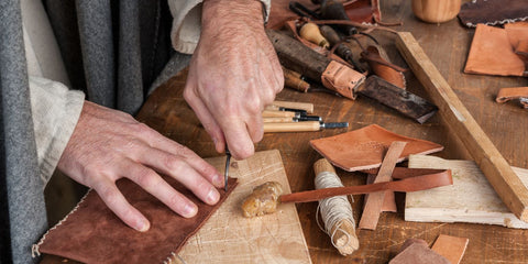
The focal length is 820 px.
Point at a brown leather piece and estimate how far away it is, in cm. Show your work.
Pixel: (377, 187)
Opposite edges: (281, 198), (452, 178)
Size in pixels = √((452 − 281)² + (198 − 178)²) = 172 px
Real size ≈ 21.7 cm
Distance from the camera = focal length × real size / size in pixels = 820 × 21.7 / 172 = 103.5 cm
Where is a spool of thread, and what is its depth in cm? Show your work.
Pixel: (336, 210)
Opposite edges: (320, 160), (349, 254)
Size in pixels = √((349 − 320)² + (254 − 160)²) = 98 px
Real size ≈ 12.2 cm
Distance from the camera = focal length × real size / size in pixels = 820 × 12.2 / 98 = 102.1 cm
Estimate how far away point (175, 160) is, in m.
1.049
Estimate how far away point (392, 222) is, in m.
1.035
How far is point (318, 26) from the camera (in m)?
1.413
